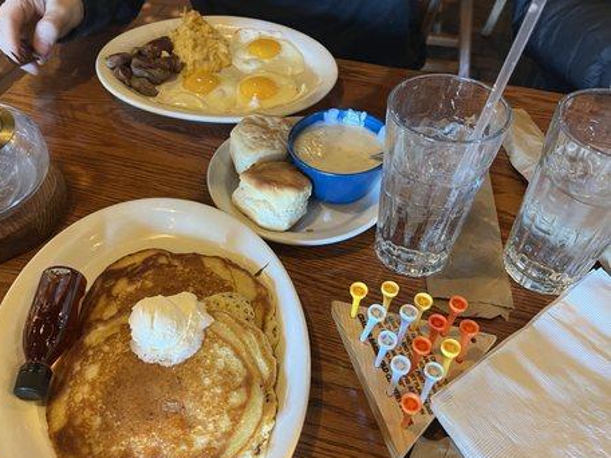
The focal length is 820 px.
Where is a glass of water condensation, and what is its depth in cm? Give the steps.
Position in the image: (432, 169)
Edges: (405, 273), (456, 78)
Apparent size = sqrt((456 - 405)**2 + (273 - 78)**2) = 202 px
Actual size ~ 15.8 cm
Depth = focal length * actual size / apparent size = 820 * 15.8 / 202 = 64.1 cm
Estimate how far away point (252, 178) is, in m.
0.66
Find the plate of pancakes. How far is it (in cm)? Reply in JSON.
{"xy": [152, 399], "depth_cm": 54.4}
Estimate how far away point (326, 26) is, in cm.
99.8
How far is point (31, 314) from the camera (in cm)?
58.5
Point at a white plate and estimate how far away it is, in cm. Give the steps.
Position in the image: (154, 30)
Edges: (95, 67), (336, 67)
Apparent size = 336 - 95 = 241 px
Actual size ~ 25.5 cm
Depth = focal length * actual size / apparent size = 820 * 25.5 / 241 = 86.8 cm
